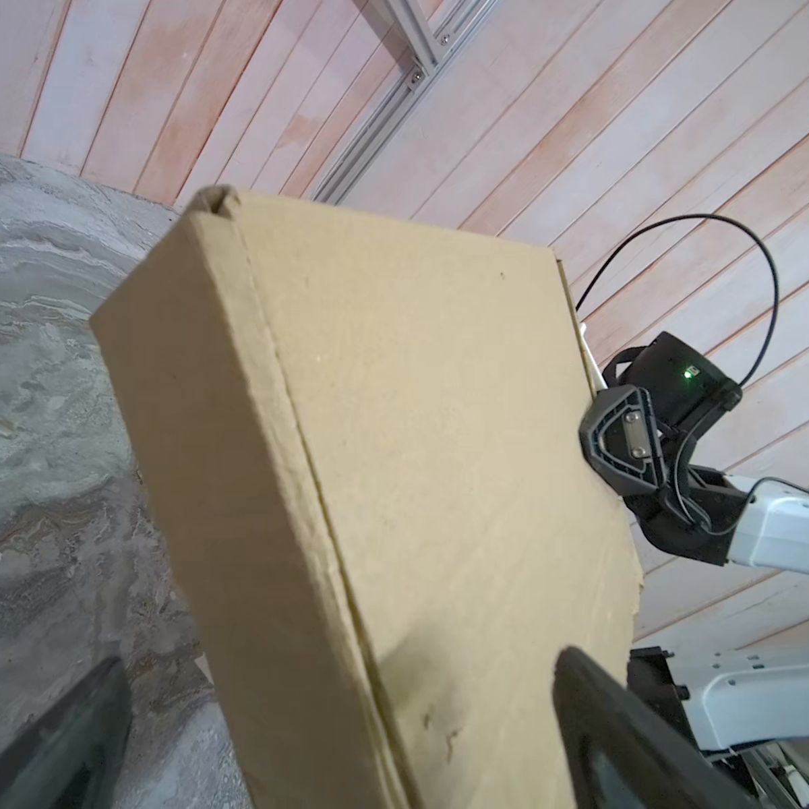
What up/down adjustment of the end effector, in its own frame, centers it on the box located at (351, 383)? Measure in cm. Round it. Positive means up.
5

How much does the wrist need to advance for the fingertips to be even with the box located at (351, 383)? Measure in cm. Round it.
3

